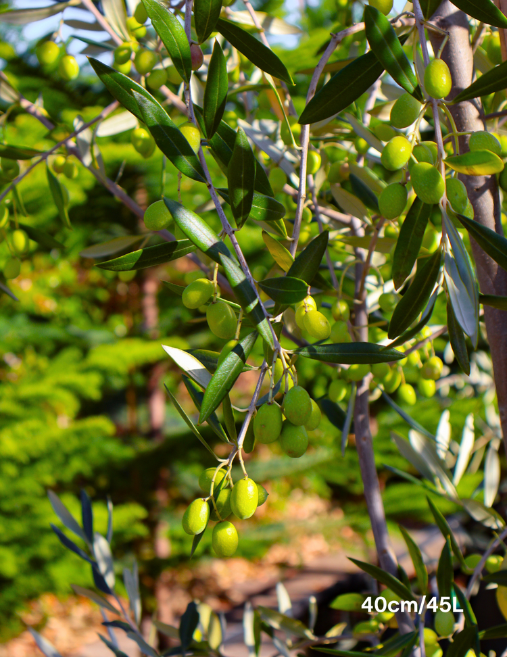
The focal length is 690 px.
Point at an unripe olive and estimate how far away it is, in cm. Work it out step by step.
Location: (297, 405)
Endpoints: (296, 385), (299, 426)
Apparent size = sqrt((299 - 296)^2 + (426 - 385)^2) = 41 px
True size: about 2.0 cm
Distance = focal length * true size / apparent size = 690 * 2.0 / 41 = 33.7 cm
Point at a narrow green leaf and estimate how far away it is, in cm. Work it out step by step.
Location: (349, 353)
Endpoints: (294, 351), (403, 355)
Apparent size = sqrt((403 - 294)^2 + (355 - 351)^2) = 109 px
True size: about 6.0 cm
Distance = focal length * true size / apparent size = 690 * 6.0 / 109 = 38.0 cm
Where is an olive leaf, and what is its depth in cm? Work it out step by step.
Location: (149, 257)
Endpoints: (97, 266), (195, 246)
Apparent size = sqrt((195 - 97)^2 + (266 - 246)^2) = 100 px
True size: about 5.5 cm
Distance = focal length * true size / apparent size = 690 * 5.5 / 100 = 38.0 cm
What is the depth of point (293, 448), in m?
0.35
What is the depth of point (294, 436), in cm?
35.6
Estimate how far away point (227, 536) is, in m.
0.35
